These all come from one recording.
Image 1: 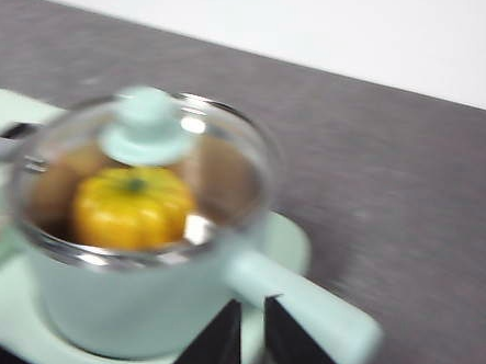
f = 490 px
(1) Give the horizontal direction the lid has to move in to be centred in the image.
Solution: Right.
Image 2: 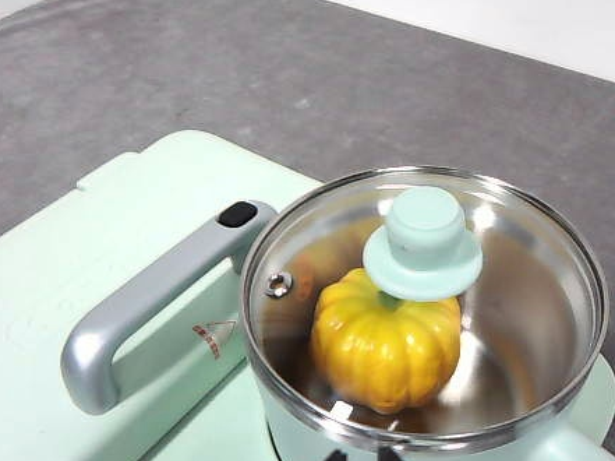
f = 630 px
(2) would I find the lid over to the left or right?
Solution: Right.
